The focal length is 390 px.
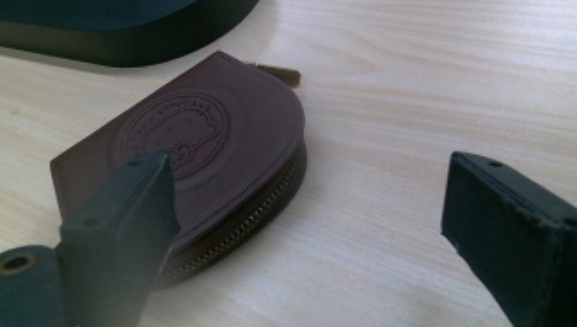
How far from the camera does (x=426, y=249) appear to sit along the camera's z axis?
147 mm

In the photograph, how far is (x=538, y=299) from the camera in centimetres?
6.9

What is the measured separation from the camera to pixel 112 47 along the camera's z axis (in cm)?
22.8

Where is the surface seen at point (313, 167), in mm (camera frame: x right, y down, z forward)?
(11, 2, 175)

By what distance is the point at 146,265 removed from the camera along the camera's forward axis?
80mm

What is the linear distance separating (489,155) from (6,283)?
0.550 feet

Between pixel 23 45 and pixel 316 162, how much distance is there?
238mm

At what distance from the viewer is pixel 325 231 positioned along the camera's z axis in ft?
0.52

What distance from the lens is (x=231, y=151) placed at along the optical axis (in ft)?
0.50

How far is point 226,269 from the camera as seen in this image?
0.16m

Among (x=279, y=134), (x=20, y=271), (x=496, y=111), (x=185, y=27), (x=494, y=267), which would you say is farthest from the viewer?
(x=185, y=27)

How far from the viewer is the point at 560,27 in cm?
19.5

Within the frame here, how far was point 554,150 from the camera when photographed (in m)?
0.16

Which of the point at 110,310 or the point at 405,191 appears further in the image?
the point at 405,191

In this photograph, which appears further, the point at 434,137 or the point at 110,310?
the point at 434,137

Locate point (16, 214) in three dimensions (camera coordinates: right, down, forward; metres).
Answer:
(-0.138, 0.026, 0.191)

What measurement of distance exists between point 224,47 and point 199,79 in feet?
0.20

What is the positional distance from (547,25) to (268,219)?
0.17m

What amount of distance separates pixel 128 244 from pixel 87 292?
0.034 feet

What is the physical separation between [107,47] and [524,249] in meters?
0.24

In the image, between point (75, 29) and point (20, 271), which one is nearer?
point (20, 271)

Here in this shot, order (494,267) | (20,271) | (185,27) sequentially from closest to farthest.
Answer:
(20,271)
(494,267)
(185,27)

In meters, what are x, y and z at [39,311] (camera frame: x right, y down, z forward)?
(-0.034, 0.020, 0.052)
